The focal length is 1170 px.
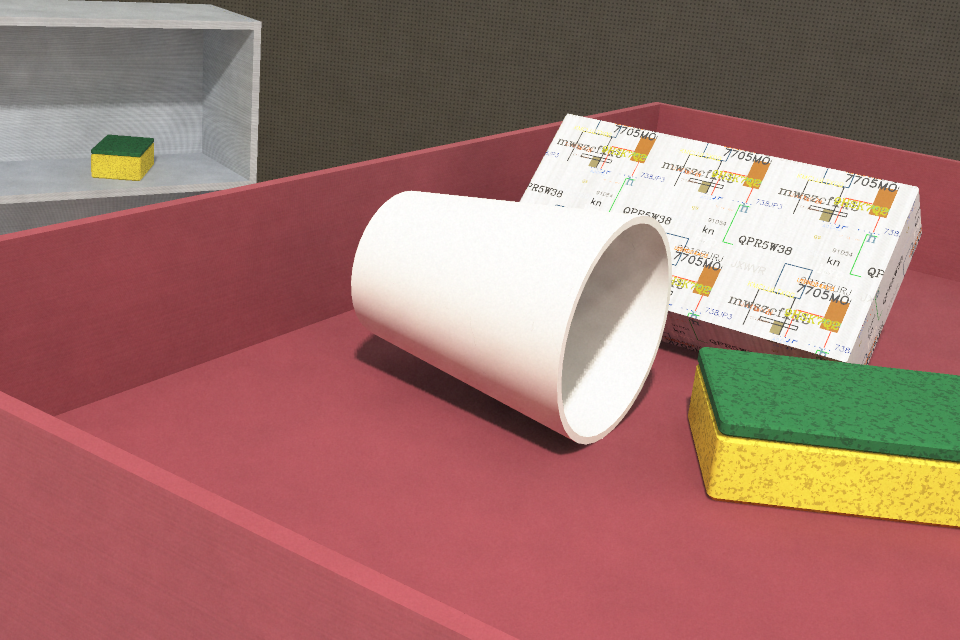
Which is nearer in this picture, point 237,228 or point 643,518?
point 643,518

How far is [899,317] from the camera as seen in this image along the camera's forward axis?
2.129 ft

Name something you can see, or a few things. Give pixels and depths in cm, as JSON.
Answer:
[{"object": "cup", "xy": [520, 301], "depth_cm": 42.5}]

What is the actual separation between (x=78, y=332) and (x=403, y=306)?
4.82 inches

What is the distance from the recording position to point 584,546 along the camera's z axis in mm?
388

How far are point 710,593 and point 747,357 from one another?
133mm

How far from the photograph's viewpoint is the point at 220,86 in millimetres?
1785

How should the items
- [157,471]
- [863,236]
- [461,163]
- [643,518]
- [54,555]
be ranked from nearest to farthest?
[157,471]
[54,555]
[643,518]
[863,236]
[461,163]

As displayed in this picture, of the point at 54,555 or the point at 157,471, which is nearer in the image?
the point at 157,471

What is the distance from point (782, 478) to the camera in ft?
1.377

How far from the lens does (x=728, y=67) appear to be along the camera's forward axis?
3162mm

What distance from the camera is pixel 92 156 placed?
1.659 m

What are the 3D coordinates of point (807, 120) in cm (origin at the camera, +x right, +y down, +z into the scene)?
(88.4, -53.8, 316.9)

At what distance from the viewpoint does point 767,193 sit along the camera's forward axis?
0.550 metres

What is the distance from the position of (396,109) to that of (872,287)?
9.657ft

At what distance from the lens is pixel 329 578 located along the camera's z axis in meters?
0.231

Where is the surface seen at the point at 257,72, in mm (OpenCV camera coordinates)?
(-320, -356, 1689)

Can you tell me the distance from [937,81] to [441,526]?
302.9 centimetres
